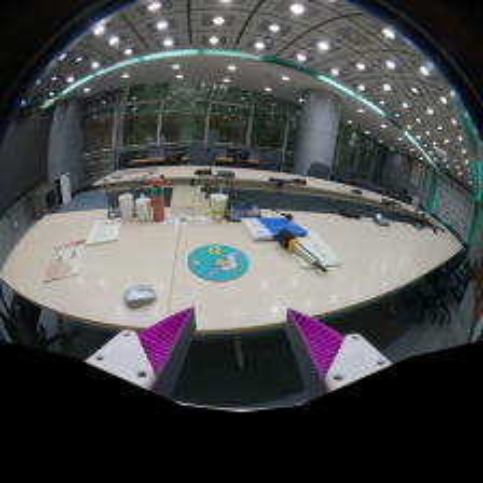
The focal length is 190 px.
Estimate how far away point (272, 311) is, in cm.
50.6
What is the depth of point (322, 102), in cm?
316.9
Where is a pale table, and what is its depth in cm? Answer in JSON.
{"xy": [259, 292], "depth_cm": 57.2}
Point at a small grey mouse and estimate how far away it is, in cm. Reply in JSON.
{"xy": [141, 296], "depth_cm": 45.1}
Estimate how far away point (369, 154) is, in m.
6.401
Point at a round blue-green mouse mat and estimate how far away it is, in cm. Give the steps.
Pixel: (218, 264)
Endpoints: (188, 263), (246, 263)
Size in pixels = 246 - 188 = 58 px
Real size ≈ 21.2 cm
Distance = focal length · real size / size in pixels = 190 · 21.2 / 58 = 69.4 cm
